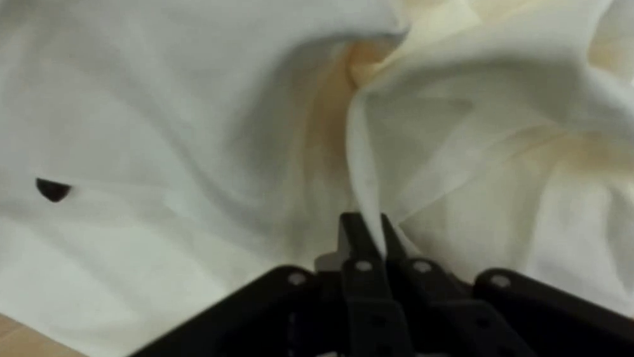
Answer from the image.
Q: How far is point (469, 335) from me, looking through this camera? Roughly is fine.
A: It's 9 cm away.
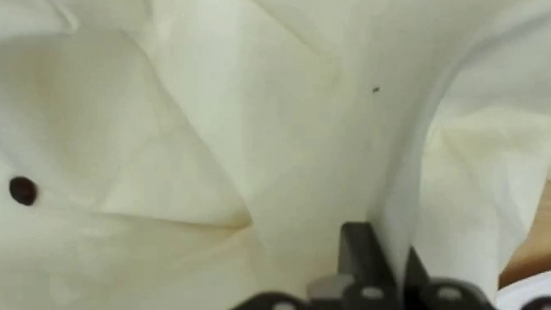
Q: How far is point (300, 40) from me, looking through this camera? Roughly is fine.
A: It's 21 cm away.
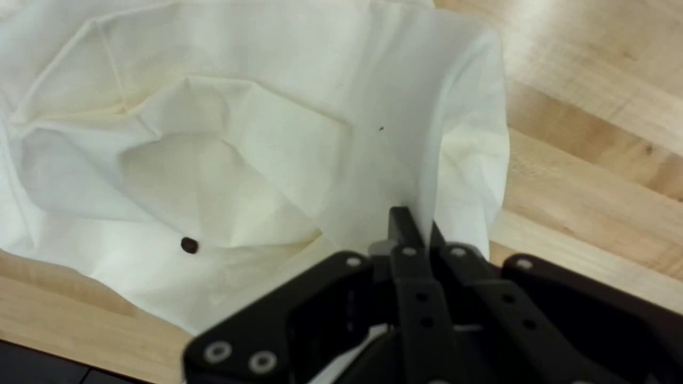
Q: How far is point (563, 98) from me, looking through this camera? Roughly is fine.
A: It's 23 cm away.
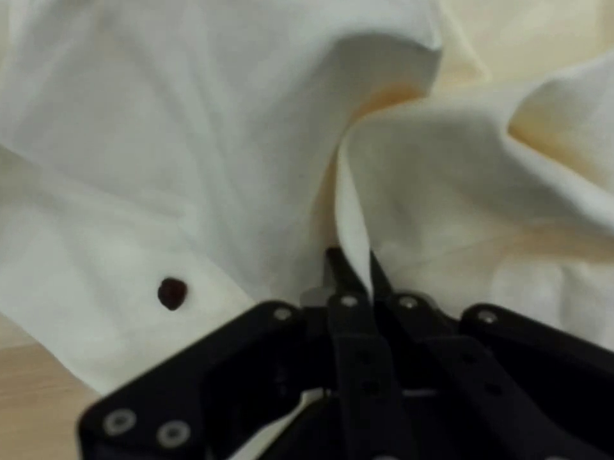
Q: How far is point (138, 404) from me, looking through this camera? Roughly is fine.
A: It's 8 cm away.
